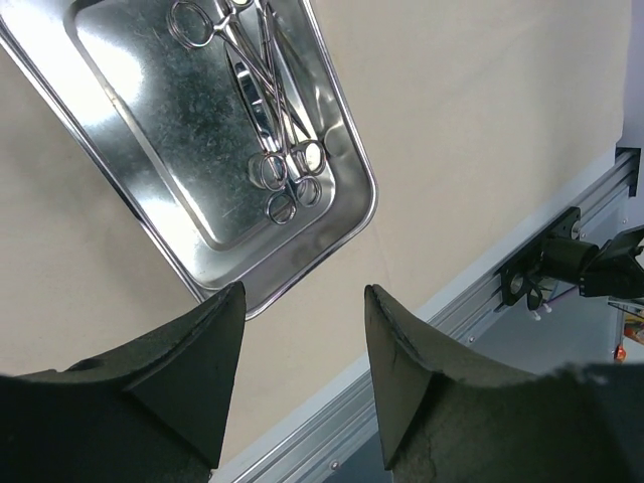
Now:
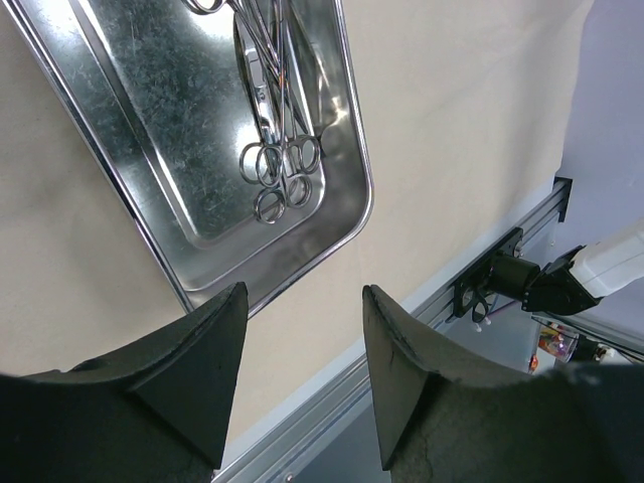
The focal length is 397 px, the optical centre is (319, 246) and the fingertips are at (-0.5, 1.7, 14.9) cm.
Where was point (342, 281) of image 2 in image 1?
[366, 273]
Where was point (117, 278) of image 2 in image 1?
[146, 282]
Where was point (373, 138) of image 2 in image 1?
[381, 133]
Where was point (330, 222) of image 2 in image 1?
[342, 218]
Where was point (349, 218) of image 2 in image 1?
[357, 212]
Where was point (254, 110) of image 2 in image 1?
[253, 124]
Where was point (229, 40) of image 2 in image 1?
[222, 67]
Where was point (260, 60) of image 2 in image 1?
[253, 79]
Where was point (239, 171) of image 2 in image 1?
[247, 180]
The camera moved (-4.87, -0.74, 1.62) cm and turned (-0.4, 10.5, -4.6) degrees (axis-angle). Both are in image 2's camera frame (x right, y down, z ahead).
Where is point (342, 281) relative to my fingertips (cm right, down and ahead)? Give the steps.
In image 1: (366, 273)
Lens distortion: small
Corrected for the turn = (366, 273) rotated by (0.4, -10.5, 4.6) degrees = (291, 271)
Disparity in x = 291 - 342 = -51 px
Pixels from centre = 291 - 319 = -28 px
Depth = (focal length * move right - pixels from centre * move ahead) / disparity = (397 * (-4.87) - (-28) * 1.62) / (-51) = (-1933.39 - (-45.36)) / (-51) = -1888.03 / (-51) = 37.0 cm
Right of the camera = (x - centre x) * depth / focal length = (342 - 319) * 37.0 / 397 = 2.1 cm
Down from the camera = (y - centre y) * depth / focal length = (281 - 246) * 37.0 / 397 = 3.3 cm
From the fingertips = (right, down, depth) - fingertips = (2.1, 3.3, 37.0) - (-0.5, 1.7, 14.9) = (2.6, 1.6, 22.1) cm
Between the fingers? no
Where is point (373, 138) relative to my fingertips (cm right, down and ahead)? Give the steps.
In image 1: (381, 133)
Lens distortion: small
Corrected for the turn = (381, 133) rotated by (0.4, -10.5, 4.6) degrees = (317, 134)
Disparity in x = 317 - 373 = -56 px
Pixels from centre = 317 - 319 = -2 px
Depth = (focal length * move right - pixels from centre * move ahead) / disparity = (397 * (-4.87) - (-2) * 1.62) / (-56) = (-1933.39 - (-3.24)) / (-56) = -1930.15 / (-56) = 34.5 cm
Right of the camera = (x - centre x) * depth / focal length = (373 - 319) * 34.5 / 397 = 4.7 cm
Down from the camera = (y - centre y) * depth / focal length = (138 - 246) * 34.5 / 397 = -9.4 cm
From the fingertips = (right, down, depth) - fingertips = (4.7, -9.4, 34.5) - (-0.5, 1.7, 14.9) = (5.2, -11.1, 19.6) cm
Between the fingers? no
